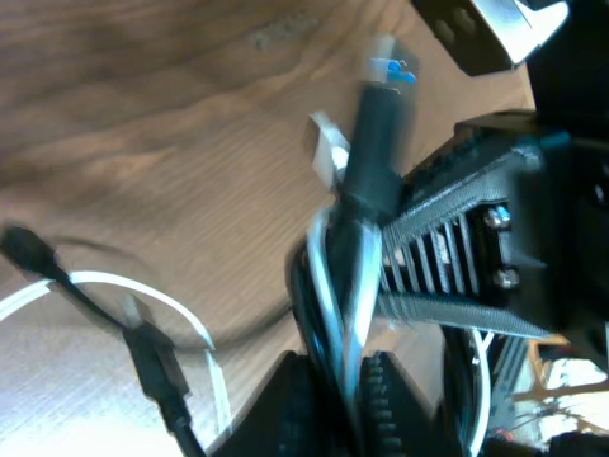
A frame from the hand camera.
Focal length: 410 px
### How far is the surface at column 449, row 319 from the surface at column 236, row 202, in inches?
7.6in

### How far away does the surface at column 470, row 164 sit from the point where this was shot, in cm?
11.4cm

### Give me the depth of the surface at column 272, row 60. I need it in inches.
12.8in

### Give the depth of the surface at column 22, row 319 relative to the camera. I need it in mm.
206mm

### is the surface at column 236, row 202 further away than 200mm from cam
yes

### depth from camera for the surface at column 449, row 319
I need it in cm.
12.7cm

